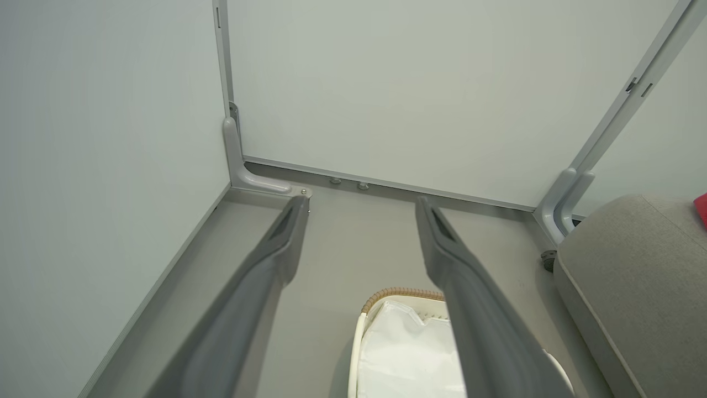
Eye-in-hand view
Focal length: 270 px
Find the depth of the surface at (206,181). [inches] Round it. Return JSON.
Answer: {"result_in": 22}
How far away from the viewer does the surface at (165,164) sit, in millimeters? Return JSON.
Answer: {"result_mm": 427}
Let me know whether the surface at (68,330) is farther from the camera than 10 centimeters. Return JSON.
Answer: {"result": true}
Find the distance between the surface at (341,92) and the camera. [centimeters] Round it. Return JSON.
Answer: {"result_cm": 68}
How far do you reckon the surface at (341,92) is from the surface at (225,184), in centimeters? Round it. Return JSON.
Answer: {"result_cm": 37}
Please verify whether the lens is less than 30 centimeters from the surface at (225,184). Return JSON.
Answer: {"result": false}
